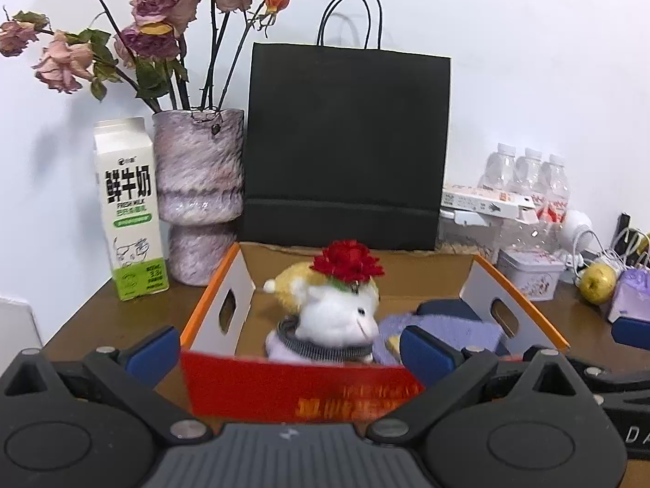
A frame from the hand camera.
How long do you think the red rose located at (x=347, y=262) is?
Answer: 56 millimeters.
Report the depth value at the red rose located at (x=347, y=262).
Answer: 277 millimeters.
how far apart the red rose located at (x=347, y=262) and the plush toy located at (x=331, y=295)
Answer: 32 millimeters.
